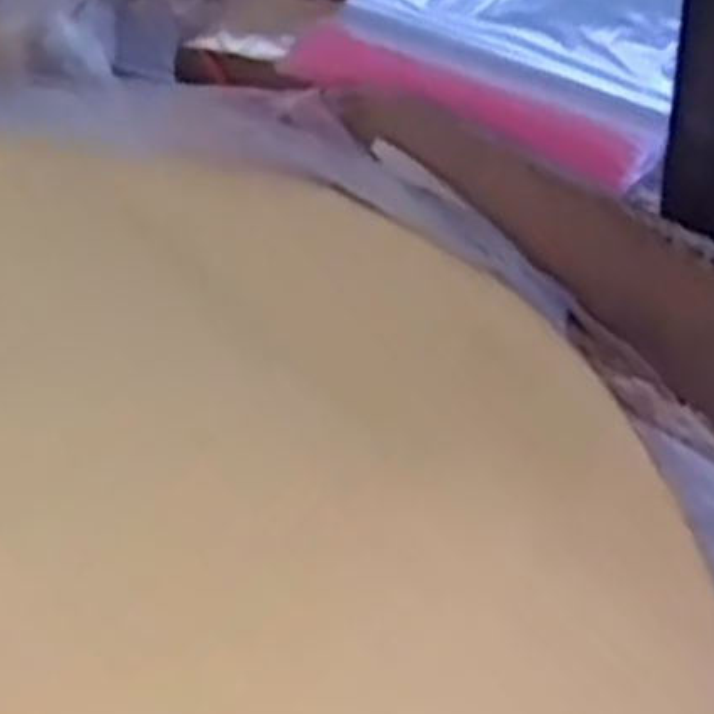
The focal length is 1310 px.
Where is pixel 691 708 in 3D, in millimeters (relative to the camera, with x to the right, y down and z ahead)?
(140, 147, 544)

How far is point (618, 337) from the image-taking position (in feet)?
2.186

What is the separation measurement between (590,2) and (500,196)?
12.6 centimetres

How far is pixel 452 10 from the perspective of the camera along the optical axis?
736 millimetres

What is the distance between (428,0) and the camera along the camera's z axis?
2.431 ft

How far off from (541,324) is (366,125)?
156mm

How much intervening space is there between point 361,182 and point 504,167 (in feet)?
0.304

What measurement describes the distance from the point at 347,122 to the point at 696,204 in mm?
206

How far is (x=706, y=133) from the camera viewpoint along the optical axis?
587 mm

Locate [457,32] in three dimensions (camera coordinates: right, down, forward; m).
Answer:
(0.057, -0.182, 0.734)

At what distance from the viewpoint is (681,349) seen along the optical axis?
64.0cm

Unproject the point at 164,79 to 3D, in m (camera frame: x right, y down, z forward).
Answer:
(-0.122, -0.175, 0.830)

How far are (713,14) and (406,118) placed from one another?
0.200 meters

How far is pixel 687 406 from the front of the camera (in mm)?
654

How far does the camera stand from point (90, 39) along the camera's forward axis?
0.848 meters

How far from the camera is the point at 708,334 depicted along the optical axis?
62.0 centimetres

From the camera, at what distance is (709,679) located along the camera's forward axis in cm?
54.3
